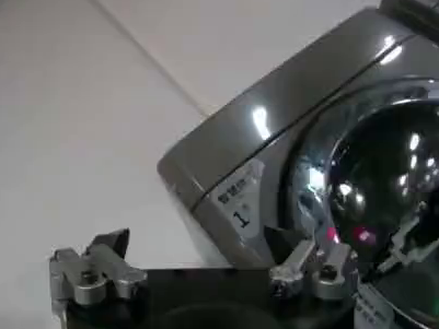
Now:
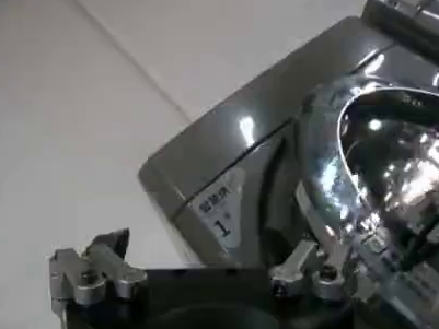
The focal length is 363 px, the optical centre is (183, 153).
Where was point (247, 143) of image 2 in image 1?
[267, 135]
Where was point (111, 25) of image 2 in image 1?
[124, 18]
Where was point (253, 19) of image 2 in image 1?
[267, 10]
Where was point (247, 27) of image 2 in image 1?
[261, 19]
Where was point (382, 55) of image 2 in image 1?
[401, 45]
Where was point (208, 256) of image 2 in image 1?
[226, 246]
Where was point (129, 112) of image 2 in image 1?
[144, 104]
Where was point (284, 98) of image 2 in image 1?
[301, 91]
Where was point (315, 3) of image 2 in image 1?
out of view
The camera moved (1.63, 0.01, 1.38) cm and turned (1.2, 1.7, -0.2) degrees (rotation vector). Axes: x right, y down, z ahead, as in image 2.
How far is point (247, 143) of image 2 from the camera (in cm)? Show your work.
Same point in image 1: (267, 135)
Lens distortion: small
Without the rotation = (267, 135) rotated by (-1.2, -1.7, 0.2) degrees = (256, 143)
Parallax in x = 256 - 247 = 9 px, too small to triangulate
Estimated depth ≈ 74.5 cm
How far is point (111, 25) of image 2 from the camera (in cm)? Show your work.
Same point in image 1: (124, 18)
Lens distortion: small
Without the rotation = (124, 18) rotated by (-1.2, -1.7, 0.2) degrees = (114, 26)
Parallax in x = 114 - 111 = 3 px, too small to triangulate
Estimated depth ≈ 214.5 cm
